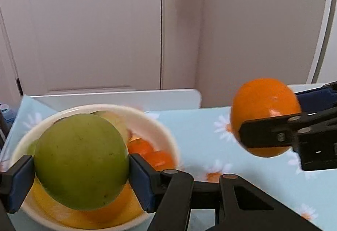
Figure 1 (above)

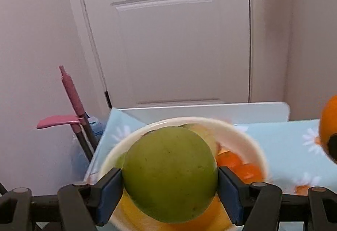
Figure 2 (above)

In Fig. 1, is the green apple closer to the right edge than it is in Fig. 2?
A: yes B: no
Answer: B
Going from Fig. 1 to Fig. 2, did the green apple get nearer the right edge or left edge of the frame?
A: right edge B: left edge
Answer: A
